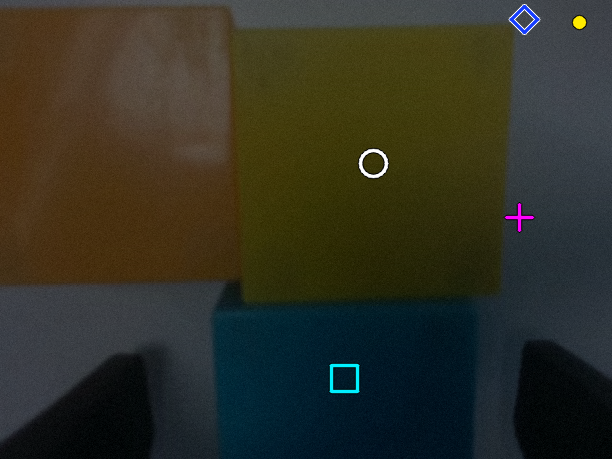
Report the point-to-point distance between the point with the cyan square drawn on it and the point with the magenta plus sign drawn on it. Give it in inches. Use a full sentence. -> The 3D distance between the point with the cyan square drawn on it and the point with the magenta plus sign drawn on it comes to 2.3 in.
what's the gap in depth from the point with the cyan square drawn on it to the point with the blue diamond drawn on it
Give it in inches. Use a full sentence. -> In this image, the point with the blue diamond drawn on it is behind the point with the cyan square drawn on it by roughly 1.1 in.
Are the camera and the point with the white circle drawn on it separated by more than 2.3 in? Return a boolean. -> True
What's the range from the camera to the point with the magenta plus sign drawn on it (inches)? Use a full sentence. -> The distance between the lens and the point with the magenta plus sign drawn on it is 5.0 in.
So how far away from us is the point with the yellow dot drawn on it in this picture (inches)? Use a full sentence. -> In this image, the depth of the point with the yellow dot drawn on it is roughly 4.9 in.
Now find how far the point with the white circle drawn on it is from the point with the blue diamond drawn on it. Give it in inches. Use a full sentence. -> The segment joining the point with the blue diamond drawn on it and the point with the white circle drawn on it has a length of 2.3 in.
